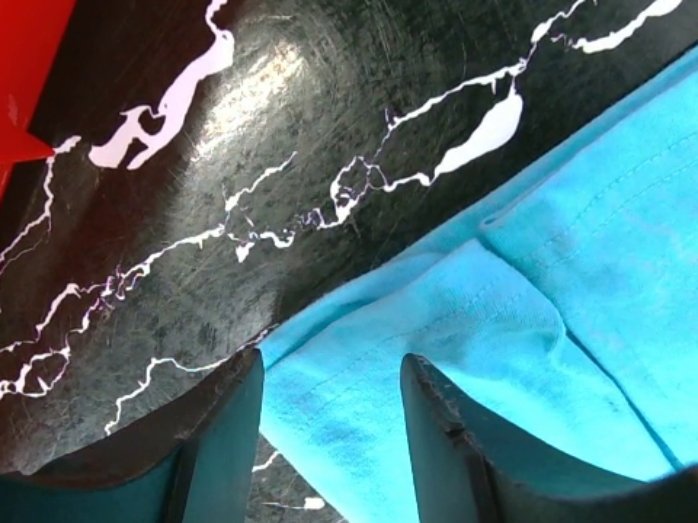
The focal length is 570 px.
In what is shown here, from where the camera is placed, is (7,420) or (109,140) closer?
(109,140)

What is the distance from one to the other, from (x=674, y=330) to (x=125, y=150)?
153 mm

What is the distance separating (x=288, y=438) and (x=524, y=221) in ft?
0.292

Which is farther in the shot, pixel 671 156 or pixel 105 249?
pixel 105 249

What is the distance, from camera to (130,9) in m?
0.147

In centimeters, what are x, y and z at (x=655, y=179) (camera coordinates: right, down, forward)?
(7.3, -1.9, 13.7)

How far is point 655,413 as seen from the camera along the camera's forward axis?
15.1 centimetres

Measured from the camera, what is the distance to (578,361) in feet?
0.481

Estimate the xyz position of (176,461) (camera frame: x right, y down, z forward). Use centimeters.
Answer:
(-2.5, 2.9, 7.9)

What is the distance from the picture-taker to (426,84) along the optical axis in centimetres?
14.3

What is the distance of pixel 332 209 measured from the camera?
153 mm

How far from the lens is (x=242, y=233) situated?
15.8cm

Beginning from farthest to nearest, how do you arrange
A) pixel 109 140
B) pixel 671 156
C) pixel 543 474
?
pixel 109 140, pixel 671 156, pixel 543 474

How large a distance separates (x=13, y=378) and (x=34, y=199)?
61mm

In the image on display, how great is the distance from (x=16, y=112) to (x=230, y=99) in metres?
0.054

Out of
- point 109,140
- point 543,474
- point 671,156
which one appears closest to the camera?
point 543,474

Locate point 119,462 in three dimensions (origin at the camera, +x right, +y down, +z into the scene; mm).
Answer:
(-32, 28, 76)

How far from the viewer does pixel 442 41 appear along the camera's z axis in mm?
140

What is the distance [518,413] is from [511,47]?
0.093 meters

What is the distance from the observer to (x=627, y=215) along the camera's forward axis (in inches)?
5.49

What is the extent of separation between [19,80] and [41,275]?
0.193 ft

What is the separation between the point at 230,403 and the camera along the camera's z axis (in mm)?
110

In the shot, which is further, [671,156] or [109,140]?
[109,140]
